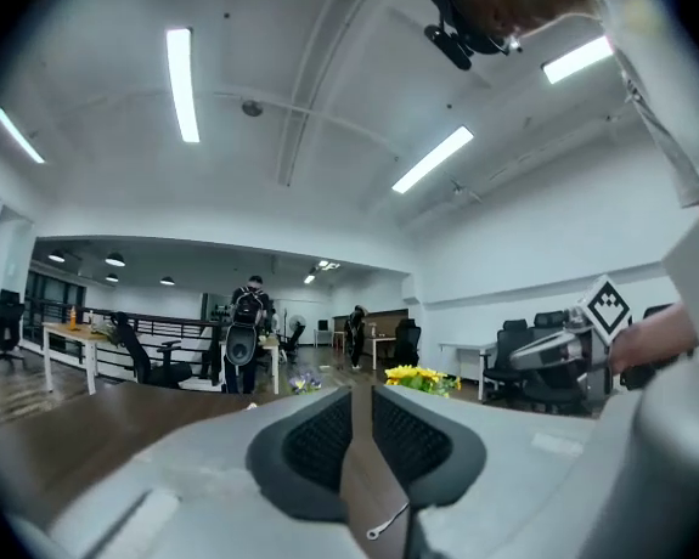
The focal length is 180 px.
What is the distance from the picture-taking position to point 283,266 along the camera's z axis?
493.5 cm

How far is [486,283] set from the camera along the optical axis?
2.366 m

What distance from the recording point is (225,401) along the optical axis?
510mm

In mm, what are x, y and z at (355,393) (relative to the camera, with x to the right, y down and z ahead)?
(25, 489, 701)

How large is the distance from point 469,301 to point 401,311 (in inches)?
65.48

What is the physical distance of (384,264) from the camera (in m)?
3.412

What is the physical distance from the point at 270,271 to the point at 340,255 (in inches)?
103.79

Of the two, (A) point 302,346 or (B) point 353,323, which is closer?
(B) point 353,323

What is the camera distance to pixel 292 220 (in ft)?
9.514

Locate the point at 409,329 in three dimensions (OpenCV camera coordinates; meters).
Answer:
(0.998, 0.841, 2.894)

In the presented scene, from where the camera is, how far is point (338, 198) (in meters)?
3.311

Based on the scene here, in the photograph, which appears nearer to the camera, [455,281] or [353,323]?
[455,281]

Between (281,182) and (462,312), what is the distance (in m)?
3.820

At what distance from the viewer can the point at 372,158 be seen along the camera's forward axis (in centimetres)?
245.2

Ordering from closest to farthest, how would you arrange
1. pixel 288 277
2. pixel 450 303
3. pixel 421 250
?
pixel 450 303 → pixel 421 250 → pixel 288 277

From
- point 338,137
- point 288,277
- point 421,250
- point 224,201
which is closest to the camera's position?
point 338,137

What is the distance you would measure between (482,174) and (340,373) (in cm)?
436.2

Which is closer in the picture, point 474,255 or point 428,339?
point 474,255

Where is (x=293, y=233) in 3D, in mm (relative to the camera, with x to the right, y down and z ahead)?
(-904, -744, 2870)

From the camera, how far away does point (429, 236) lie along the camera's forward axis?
3.451 meters

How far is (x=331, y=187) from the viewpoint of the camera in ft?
10.312

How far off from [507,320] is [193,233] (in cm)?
474.0

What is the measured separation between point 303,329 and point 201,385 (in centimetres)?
286.2
